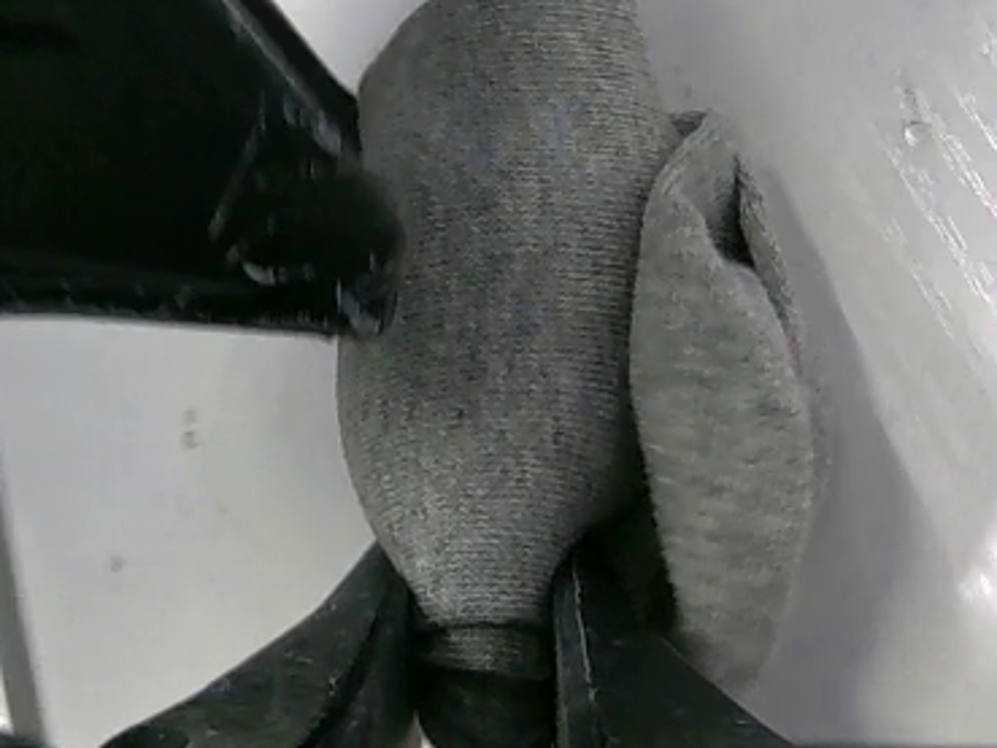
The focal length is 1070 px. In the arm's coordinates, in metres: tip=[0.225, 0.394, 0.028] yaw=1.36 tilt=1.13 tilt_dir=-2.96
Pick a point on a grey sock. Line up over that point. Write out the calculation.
Grey sock: at (520, 136)
Going straight down, the gripper lands at: (494, 547)
Offset right in the picture ~ 0.023 m
Offset up in the picture ~ 0.047 m
Picture right, in the arm's axes = (cos(yaw), sin(yaw)) = (cos(1.36), sin(1.36)) = (0.209, 0.978)
Picture up, in the arm's axes = (-sin(yaw), cos(yaw)) = (-0.978, 0.209)
Move = offset right * picture right + offset up * picture up = 0.023 * (0.209, 0.978) + 0.047 * (-0.978, 0.209) = (-0.041, 0.032) m
New position = tip + move = (0.225, 0.394) + (-0.041, 0.032) = (0.184, 0.426) m
Length of the move = sqrt((-0.041)**2 + 0.032**2) = 0.052 m
Lined up before the move (within 0.02 m)? 0.052 >= 0.02, so no
